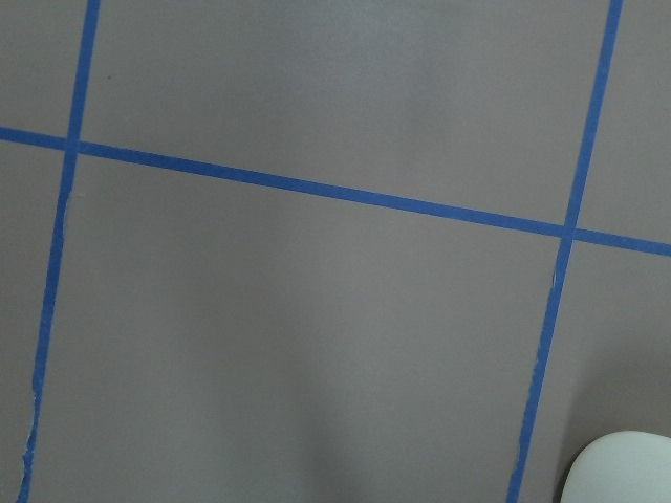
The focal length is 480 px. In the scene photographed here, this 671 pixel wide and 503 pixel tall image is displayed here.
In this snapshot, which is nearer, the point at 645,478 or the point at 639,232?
the point at 645,478

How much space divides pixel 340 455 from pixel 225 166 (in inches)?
10.06

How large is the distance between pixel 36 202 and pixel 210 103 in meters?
0.158

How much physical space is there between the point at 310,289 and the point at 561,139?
0.235 metres

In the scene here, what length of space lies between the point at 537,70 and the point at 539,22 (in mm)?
37

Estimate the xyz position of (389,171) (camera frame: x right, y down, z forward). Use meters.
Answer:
(0.042, -0.063, 0.387)

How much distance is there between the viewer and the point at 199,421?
1.306 ft

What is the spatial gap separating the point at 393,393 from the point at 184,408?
0.566ft

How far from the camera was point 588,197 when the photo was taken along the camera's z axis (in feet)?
1.291

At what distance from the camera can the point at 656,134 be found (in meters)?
0.391

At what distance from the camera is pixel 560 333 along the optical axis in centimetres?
40.2

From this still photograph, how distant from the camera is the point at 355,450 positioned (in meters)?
0.405

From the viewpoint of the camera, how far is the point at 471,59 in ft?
1.255

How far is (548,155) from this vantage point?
0.390m

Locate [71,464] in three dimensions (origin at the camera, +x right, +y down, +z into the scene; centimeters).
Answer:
(-21.8, 17.7, 39.7)

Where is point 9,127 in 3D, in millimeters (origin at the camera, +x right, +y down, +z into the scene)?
(-255, -96, 376)

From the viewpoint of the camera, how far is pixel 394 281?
0.395 m

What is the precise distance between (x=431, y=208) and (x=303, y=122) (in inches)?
4.83

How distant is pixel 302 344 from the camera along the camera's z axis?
396 mm
